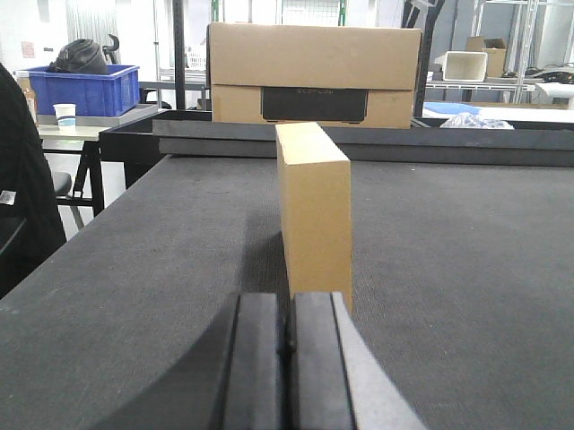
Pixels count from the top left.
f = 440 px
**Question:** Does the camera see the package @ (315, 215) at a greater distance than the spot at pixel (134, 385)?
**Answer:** Yes

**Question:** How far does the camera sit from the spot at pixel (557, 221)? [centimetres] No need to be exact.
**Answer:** 70 centimetres

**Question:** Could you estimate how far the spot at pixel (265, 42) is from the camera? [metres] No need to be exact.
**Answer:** 0.97 metres

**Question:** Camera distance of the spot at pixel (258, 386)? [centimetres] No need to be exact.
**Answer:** 8 centimetres

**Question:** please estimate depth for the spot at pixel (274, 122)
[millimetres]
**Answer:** 1035 millimetres

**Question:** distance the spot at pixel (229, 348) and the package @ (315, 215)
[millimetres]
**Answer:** 290 millimetres

